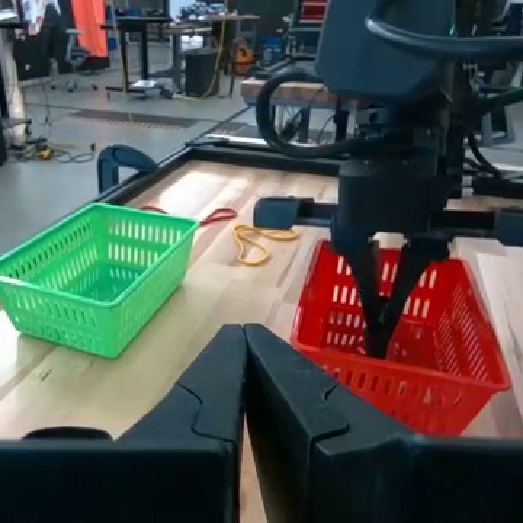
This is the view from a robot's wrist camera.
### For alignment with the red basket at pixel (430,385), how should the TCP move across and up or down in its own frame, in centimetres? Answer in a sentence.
The sideways and vertical offset from the gripper's axis to the red basket at pixel (430,385) is 10.9 centimetres to the right and 8.8 centimetres down.

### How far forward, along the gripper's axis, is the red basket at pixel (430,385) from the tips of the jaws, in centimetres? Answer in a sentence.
The gripper's remaining advance to be level with the red basket at pixel (430,385) is 11.4 centimetres.

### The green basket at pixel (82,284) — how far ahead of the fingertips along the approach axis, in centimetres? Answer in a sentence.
Moving straight along its axis, the tool tip reaches the level of the green basket at pixel (82,284) after 29.7 centimetres.

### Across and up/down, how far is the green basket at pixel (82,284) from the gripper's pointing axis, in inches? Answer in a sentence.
Aligning the claw with the green basket at pixel (82,284) in the tool frame takes 4.8 inches to the left and 4.1 inches down.

